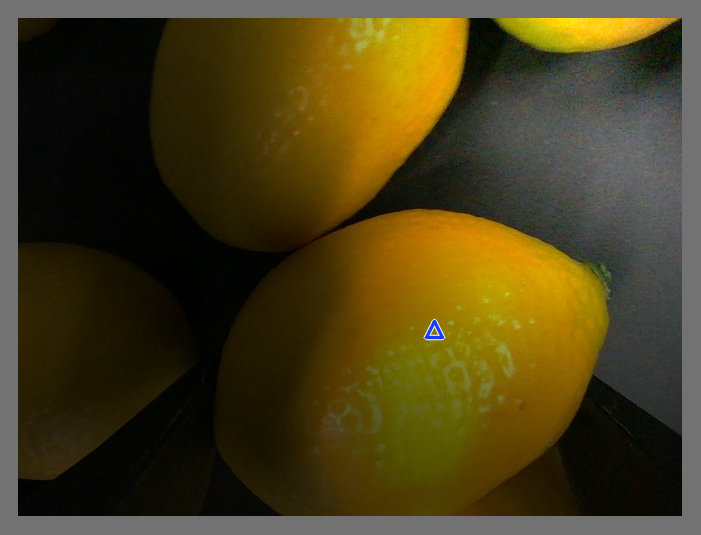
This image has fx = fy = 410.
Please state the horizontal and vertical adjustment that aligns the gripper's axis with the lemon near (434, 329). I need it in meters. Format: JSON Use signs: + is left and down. {"left_m": -0.005, "down_m": -0.031}
